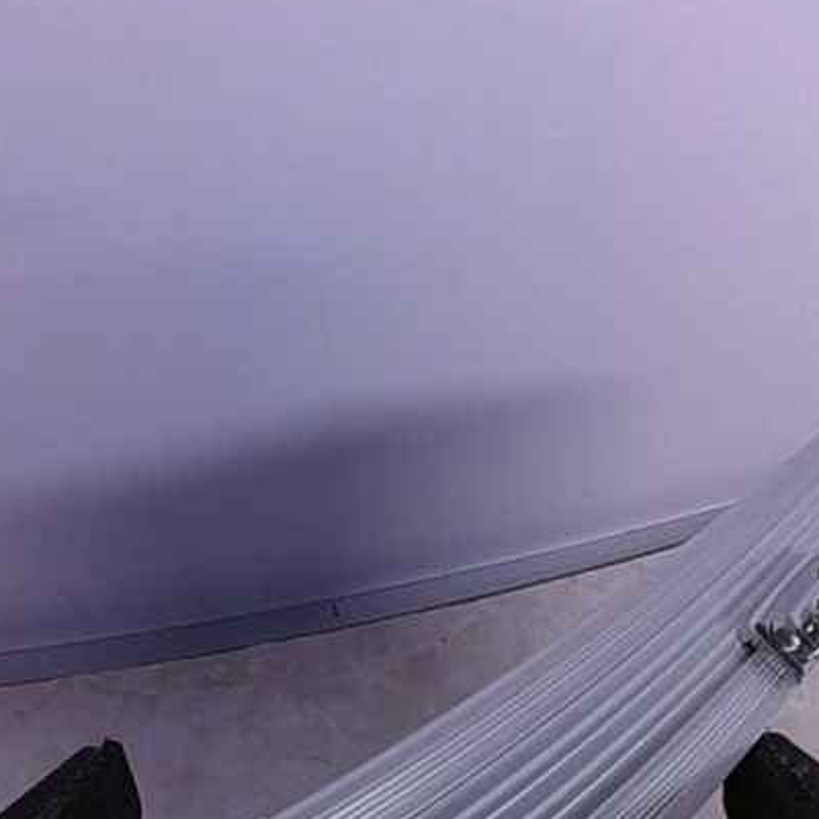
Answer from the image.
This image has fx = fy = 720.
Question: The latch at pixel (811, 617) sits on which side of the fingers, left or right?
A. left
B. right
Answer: B. right

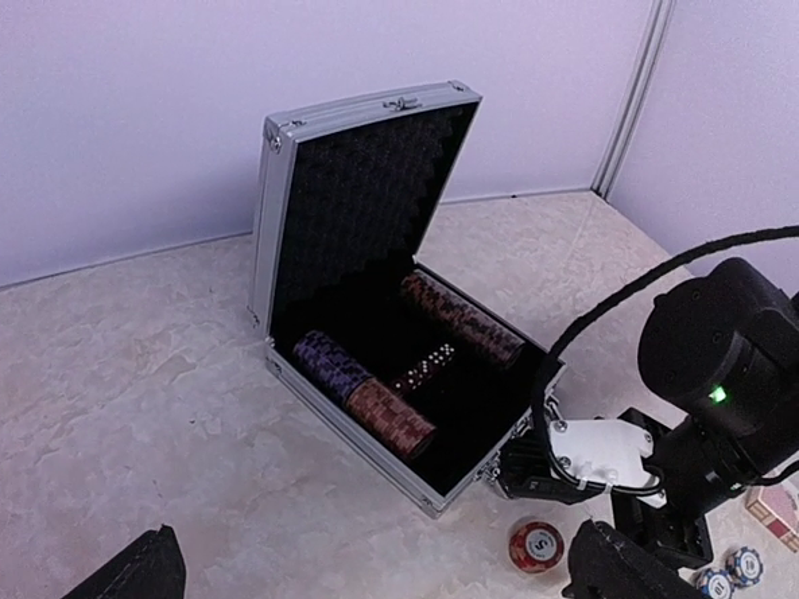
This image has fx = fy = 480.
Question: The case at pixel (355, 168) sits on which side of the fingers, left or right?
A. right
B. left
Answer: B. left

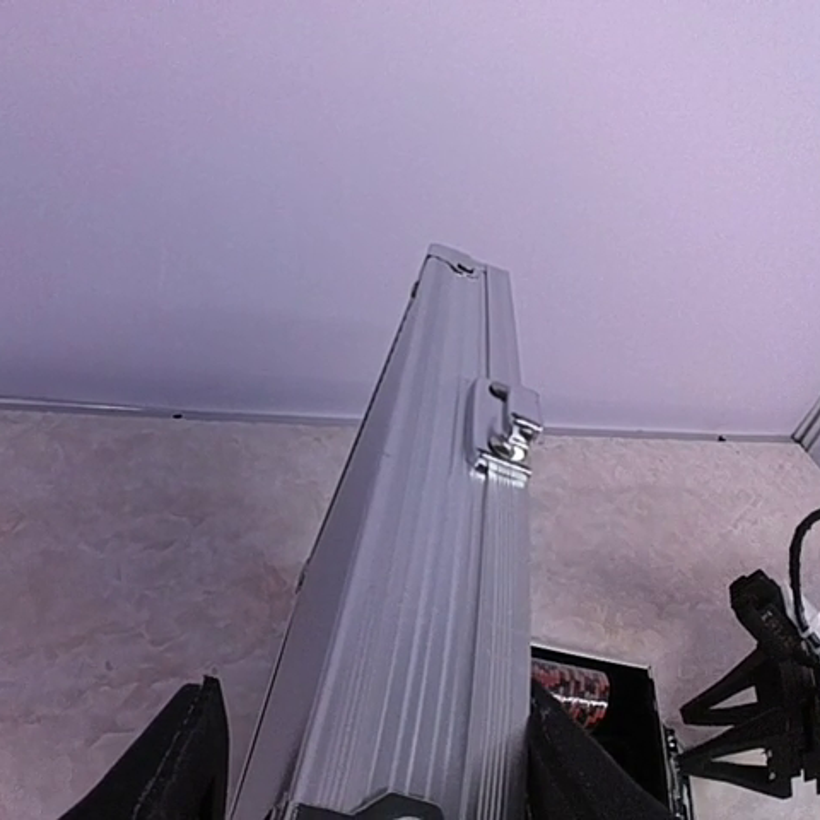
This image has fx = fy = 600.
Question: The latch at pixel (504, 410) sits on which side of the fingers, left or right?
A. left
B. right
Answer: B. right

